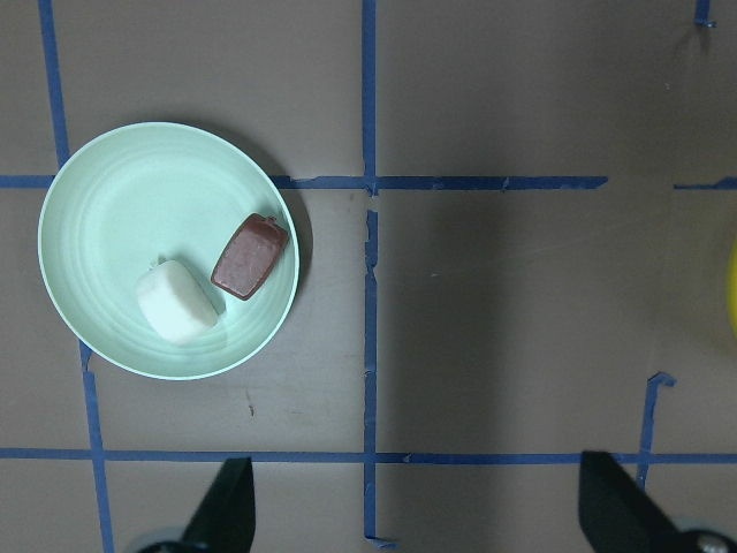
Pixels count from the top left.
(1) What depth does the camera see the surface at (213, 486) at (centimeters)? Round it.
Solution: 13 cm
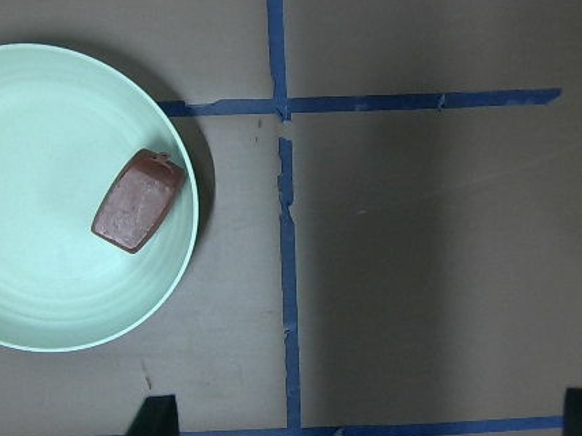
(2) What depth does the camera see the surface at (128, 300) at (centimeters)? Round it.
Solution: 43 cm
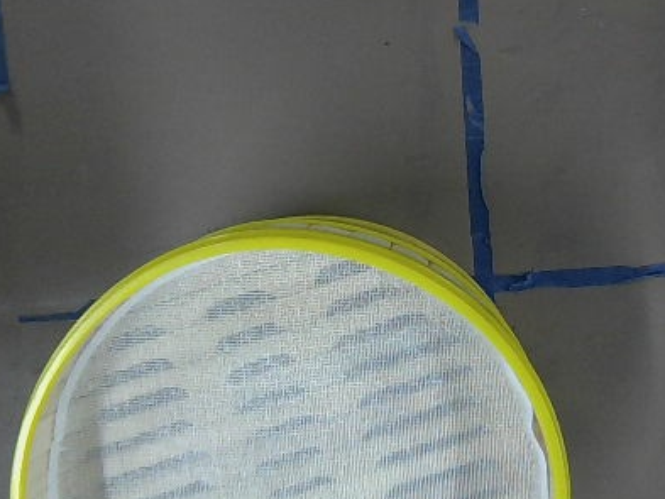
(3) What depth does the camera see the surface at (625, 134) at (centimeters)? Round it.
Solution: 40 cm
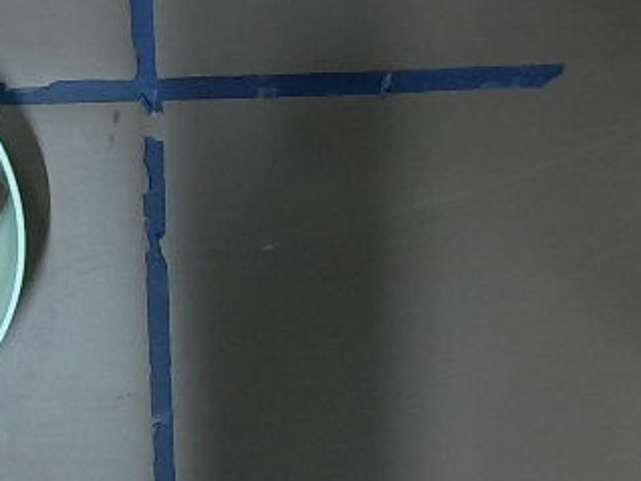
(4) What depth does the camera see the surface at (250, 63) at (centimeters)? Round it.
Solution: 41 cm
